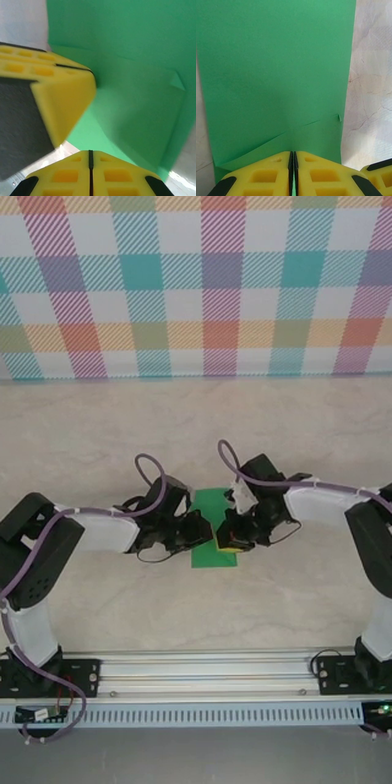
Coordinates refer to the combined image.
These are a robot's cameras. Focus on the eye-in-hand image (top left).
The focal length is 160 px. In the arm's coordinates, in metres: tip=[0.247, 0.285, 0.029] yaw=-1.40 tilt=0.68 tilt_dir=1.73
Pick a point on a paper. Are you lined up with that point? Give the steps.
Paper: pixel (143, 49)
Where the gripper would land if lowered straight down: (111, 139)
Error right in the picture ≈ 0.014 m
Error up in the picture ≈ 0.060 m
Picture right, in the arm's axes = (cos(yaw), sin(yaw)) = (cos(-1.40), sin(-1.40)) = (0.170, -0.985)
Picture up, in the arm's axes = (-sin(yaw), cos(yaw)) = (0.985, 0.170)
Move = error right × picture right + error up × picture up = 0.014 × (0.170, -0.985) + 0.060 × (0.985, 0.170) = (0.061, -0.004) m
Goal = tip + move = (0.247, 0.285) + (0.061, -0.004) = (0.308, 0.281) m
Distance to move = √(0.061² + (-0.004)²) = 0.061 m
Lined up (within 0.02 m)? 0.061 ≥ 0.02, so no
